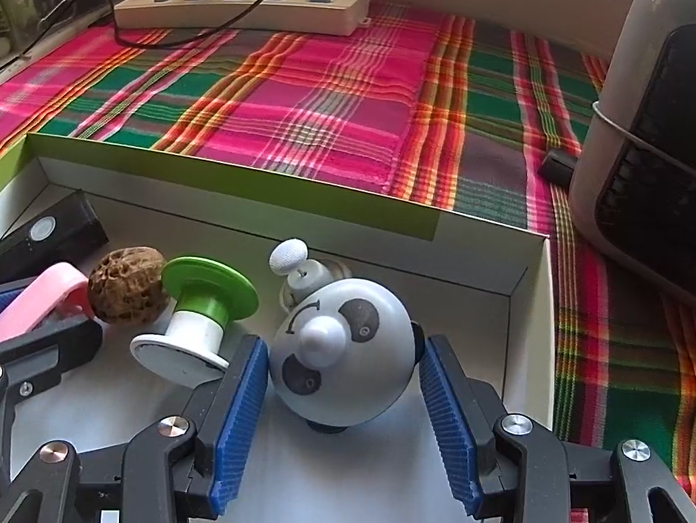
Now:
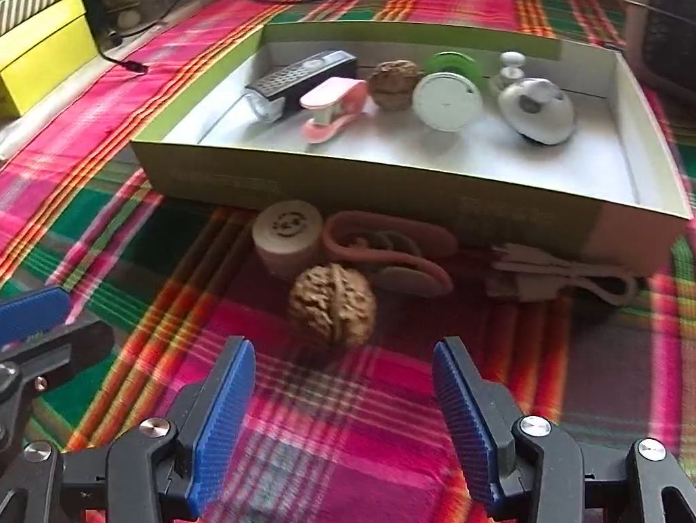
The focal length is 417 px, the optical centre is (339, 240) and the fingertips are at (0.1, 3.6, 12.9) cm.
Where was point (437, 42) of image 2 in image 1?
[243, 193]
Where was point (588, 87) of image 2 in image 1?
[480, 279]
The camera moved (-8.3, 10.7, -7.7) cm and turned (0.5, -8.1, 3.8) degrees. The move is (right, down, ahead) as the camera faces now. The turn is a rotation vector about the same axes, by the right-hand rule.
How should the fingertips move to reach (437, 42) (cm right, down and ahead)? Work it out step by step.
In image 1: (243, 193)
Lens distortion: too large to triangulate
Depth by eye ≈ 23.3 cm
Right of the camera ≈ 6.1 cm
Down from the camera ≈ -12.2 cm
Offset = (right, down, depth) − fingertips = (6.1, -12.2, 23.3) − (0.1, 3.6, 12.9) = (6.0, -15.8, 10.4) cm
If I closed now, would that point be between the fingertips? no
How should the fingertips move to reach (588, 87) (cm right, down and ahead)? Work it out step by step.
In image 1: (480, 279)
Lens distortion: too large to triangulate
Depth by eye ≈ 21.3 cm
Right of the camera ≈ 15.5 cm
Down from the camera ≈ -9.5 cm
Offset = (right, down, depth) − fingertips = (15.5, -9.5, 21.3) − (0.1, 3.6, 12.9) = (15.4, -13.1, 8.4) cm
If I closed now, would that point be between the fingertips? no
